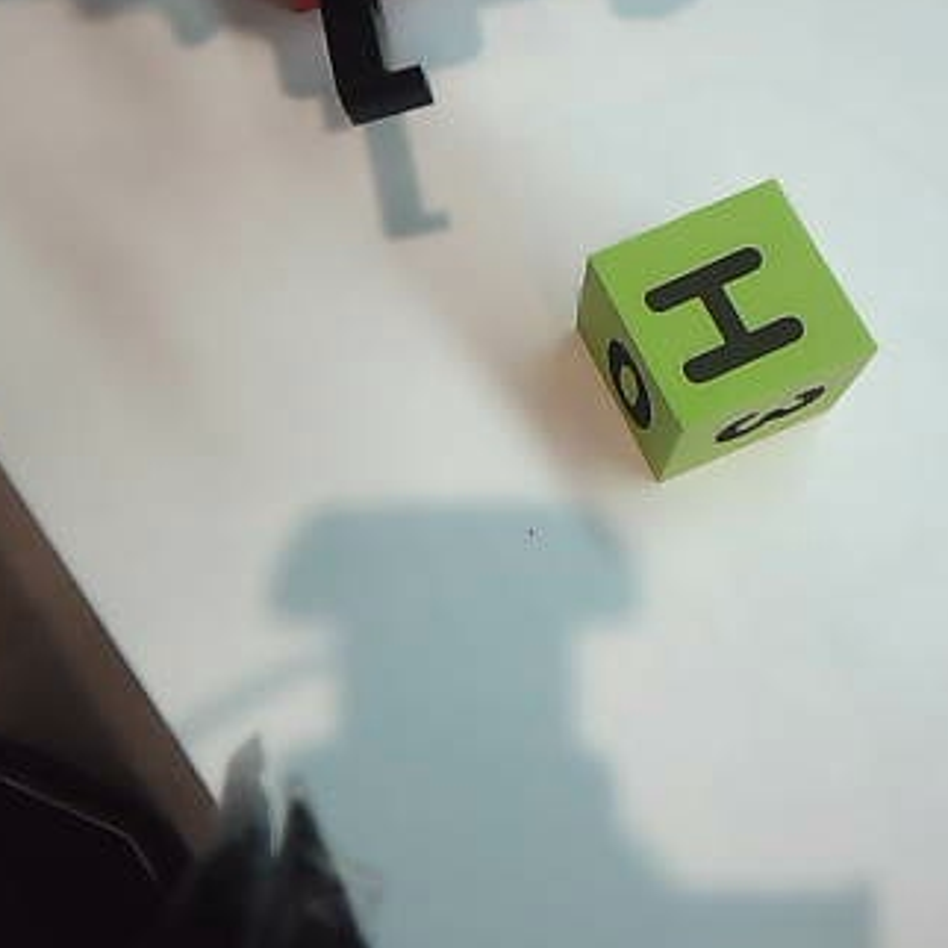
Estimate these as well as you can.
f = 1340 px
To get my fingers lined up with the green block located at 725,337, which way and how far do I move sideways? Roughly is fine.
For the green block located at 725,337: 82 mm right.
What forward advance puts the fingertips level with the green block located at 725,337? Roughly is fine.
The green block located at 725,337: 209 mm.
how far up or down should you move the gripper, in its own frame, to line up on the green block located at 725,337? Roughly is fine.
The up/down offset of the green block located at 725,337 from the tool axis, in gripper coordinates, is 91 mm down.
